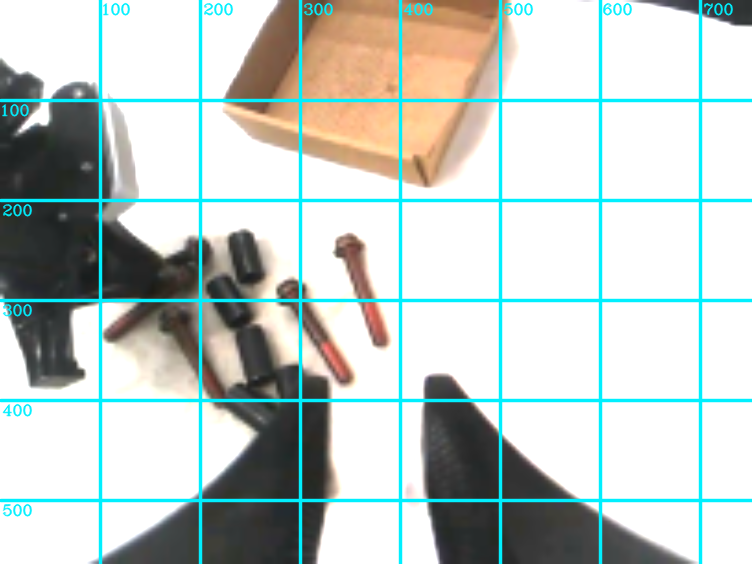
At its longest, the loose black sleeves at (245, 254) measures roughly 1.4 inches.
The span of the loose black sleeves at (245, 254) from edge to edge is 0.7 inches.
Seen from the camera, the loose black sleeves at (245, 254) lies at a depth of 14.9 inches.
